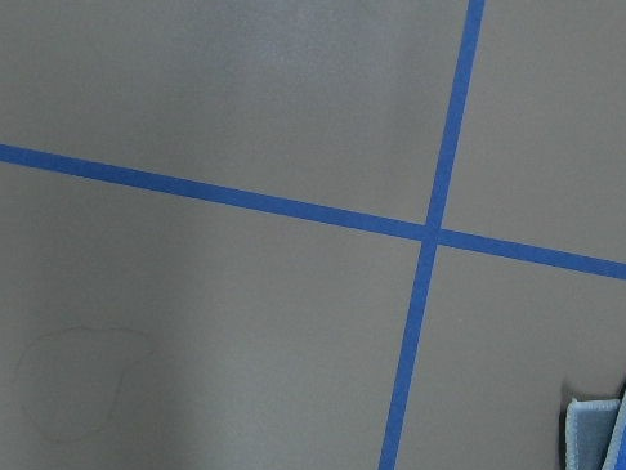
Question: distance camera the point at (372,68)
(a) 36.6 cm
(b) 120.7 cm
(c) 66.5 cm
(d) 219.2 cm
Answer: a

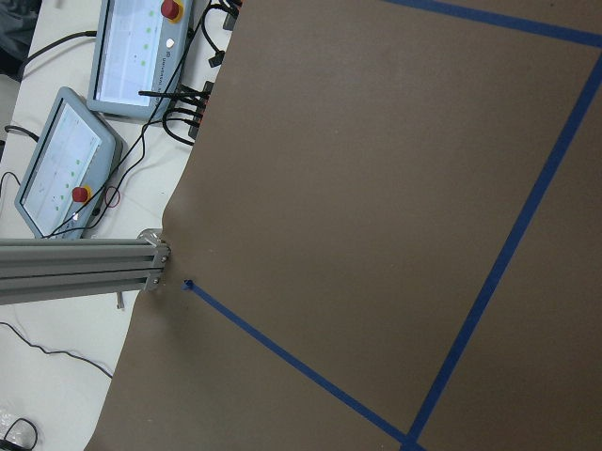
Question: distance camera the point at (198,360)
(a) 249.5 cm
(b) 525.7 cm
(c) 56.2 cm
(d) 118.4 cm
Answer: c

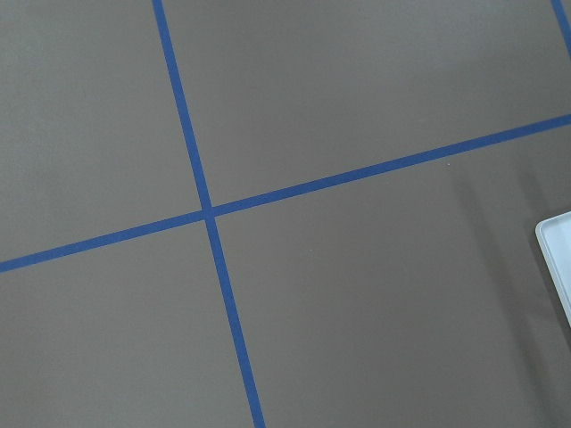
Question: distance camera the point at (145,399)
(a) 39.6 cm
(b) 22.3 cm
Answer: a

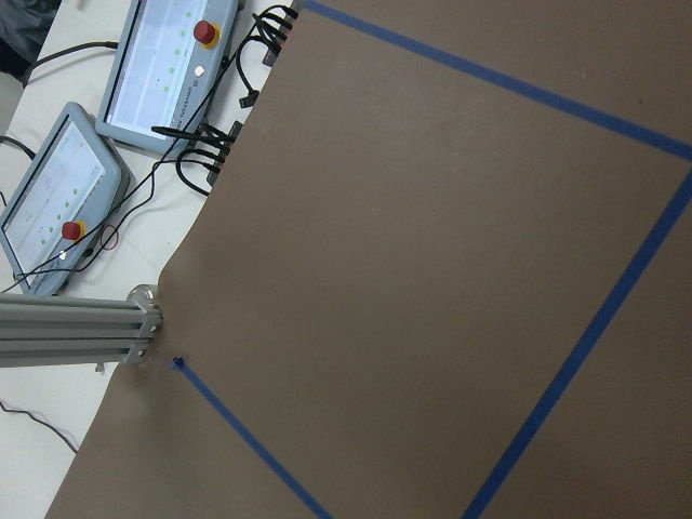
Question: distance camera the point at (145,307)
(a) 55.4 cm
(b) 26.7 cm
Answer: a

